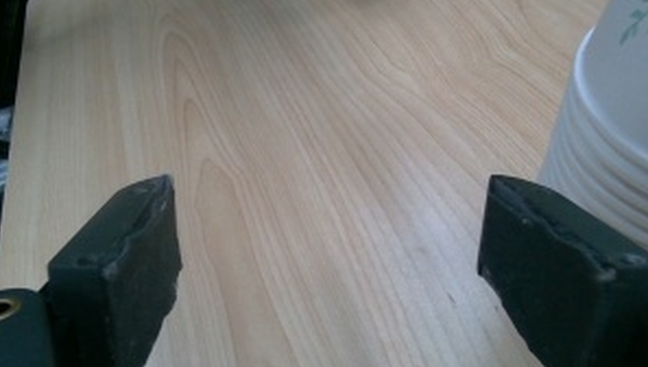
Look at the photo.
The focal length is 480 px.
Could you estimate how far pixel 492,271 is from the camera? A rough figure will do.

10 cm from the camera.

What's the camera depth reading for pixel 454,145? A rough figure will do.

The camera is 25 cm from pixel 454,145.

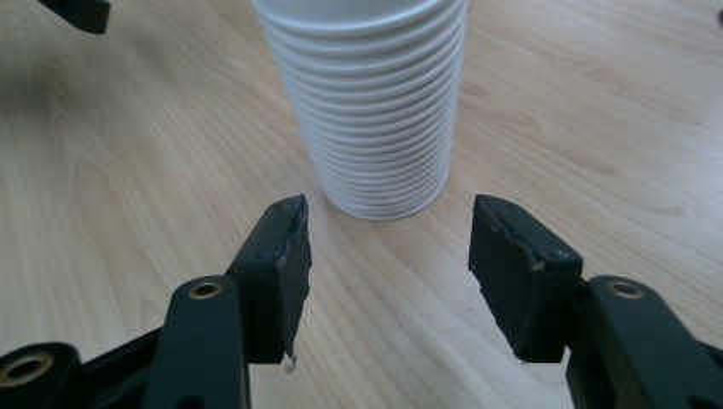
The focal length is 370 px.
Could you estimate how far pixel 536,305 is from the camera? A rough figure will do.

7 cm from the camera.

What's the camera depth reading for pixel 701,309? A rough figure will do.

The camera is 15 cm from pixel 701,309.

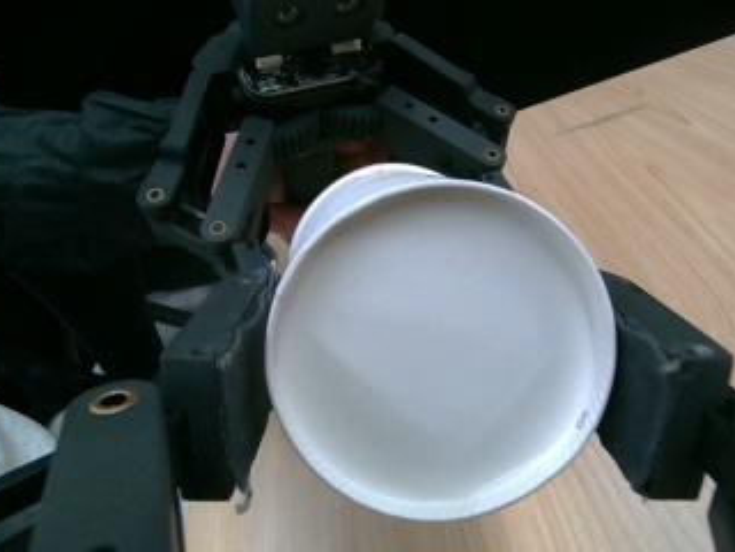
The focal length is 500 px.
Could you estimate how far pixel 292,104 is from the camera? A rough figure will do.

17 cm from the camera.

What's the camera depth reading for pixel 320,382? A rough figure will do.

The camera is 8 cm from pixel 320,382.

